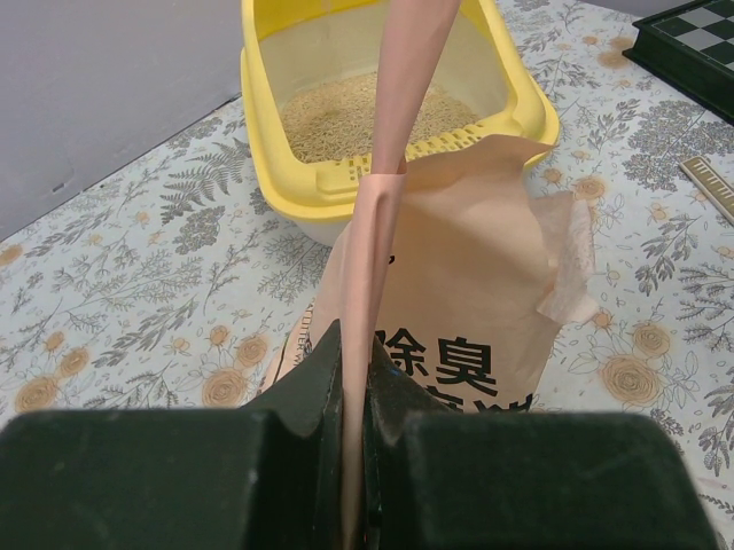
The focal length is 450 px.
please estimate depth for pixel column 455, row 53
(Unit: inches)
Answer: ~22.1 inches
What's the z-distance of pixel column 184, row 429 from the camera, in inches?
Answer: ~1.3 inches
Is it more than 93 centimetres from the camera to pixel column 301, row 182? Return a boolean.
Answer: false
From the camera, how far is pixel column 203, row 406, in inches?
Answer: ~15.0 inches
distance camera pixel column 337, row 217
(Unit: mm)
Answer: ~370 millimetres
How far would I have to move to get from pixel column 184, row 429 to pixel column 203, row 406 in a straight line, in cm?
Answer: ~37.9 centimetres
